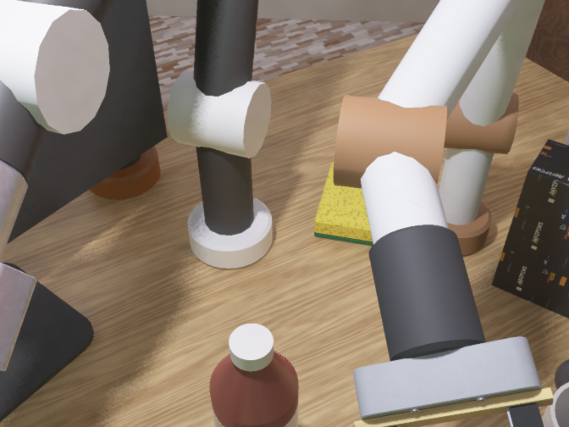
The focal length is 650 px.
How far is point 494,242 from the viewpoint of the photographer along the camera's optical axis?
74.1 centimetres

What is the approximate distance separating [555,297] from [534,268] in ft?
0.127

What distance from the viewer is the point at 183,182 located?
823 mm

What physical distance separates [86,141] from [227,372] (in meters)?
0.298

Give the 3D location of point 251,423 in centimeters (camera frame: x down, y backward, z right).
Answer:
(14.5, -44.5, -2.3)

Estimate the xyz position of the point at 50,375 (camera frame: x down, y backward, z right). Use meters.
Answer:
(0.153, -0.603, -0.222)

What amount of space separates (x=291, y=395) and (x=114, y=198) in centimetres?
42.4

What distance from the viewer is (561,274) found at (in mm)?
634

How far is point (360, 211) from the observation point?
74.1 centimetres

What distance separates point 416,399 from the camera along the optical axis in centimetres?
33.9

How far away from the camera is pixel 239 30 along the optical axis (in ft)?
1.872

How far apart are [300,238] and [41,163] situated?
0.981 feet

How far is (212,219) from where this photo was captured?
693 mm

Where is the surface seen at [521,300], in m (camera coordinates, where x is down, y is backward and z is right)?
(0.090, -0.679, 0.245)

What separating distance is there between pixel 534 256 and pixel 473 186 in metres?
0.092

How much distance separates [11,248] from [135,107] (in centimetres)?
23.3

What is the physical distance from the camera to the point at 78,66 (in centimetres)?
37.4

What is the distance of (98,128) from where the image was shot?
633 mm
